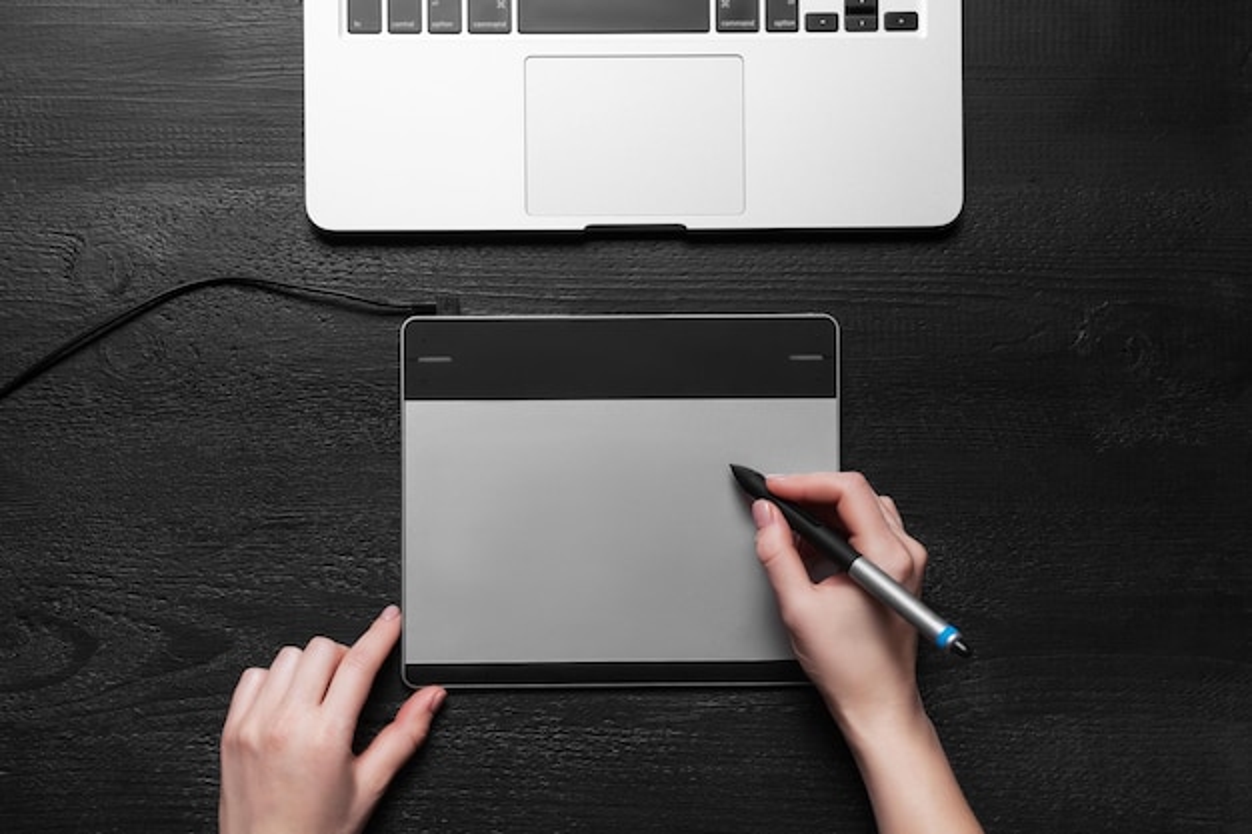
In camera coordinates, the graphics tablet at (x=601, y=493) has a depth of 83 cm.
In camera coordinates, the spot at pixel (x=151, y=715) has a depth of 84 cm.
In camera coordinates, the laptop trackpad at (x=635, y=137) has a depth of 83 cm.
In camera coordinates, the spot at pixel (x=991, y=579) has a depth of 85 cm.
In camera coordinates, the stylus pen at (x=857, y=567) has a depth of 79 cm.
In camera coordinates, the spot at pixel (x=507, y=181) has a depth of 83 cm.
